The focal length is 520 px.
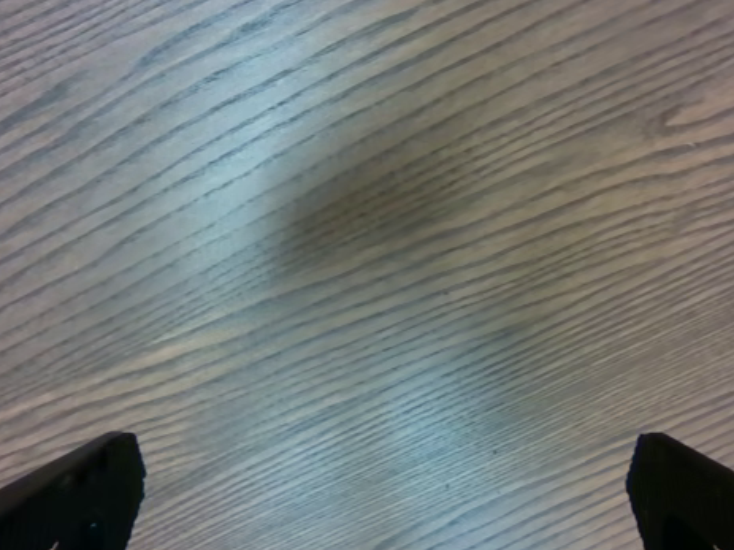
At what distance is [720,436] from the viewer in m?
0.296

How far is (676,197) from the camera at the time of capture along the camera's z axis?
0.826ft

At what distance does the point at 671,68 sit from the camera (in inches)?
9.21

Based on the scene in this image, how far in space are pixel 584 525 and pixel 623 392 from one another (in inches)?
3.56

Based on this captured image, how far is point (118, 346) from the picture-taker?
25.2cm

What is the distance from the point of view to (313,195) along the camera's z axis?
0.238 metres

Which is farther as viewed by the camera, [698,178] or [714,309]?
[714,309]

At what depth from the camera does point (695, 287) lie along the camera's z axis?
0.875 feet

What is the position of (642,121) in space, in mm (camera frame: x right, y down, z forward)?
(131, -73, 240)

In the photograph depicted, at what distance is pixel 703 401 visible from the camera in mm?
288

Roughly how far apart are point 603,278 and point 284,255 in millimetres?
162

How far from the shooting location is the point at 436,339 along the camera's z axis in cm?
26.4

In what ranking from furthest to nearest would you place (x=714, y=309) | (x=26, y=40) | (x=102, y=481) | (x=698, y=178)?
1. (x=714, y=309)
2. (x=698, y=178)
3. (x=26, y=40)
4. (x=102, y=481)

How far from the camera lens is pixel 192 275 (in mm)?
245

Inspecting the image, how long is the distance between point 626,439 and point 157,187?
284 millimetres

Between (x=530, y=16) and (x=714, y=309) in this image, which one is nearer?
(x=530, y=16)

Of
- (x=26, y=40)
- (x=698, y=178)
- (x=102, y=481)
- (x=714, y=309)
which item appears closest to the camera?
(x=102, y=481)

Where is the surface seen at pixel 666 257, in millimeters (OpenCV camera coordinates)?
(155, -9, 261)

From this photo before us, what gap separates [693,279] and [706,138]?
0.072 metres

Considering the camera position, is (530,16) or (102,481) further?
(530,16)

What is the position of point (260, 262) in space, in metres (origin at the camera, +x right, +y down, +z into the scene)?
(-0.050, -0.006, 0.245)

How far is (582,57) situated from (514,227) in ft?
0.269

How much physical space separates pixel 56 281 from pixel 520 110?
0.752 ft
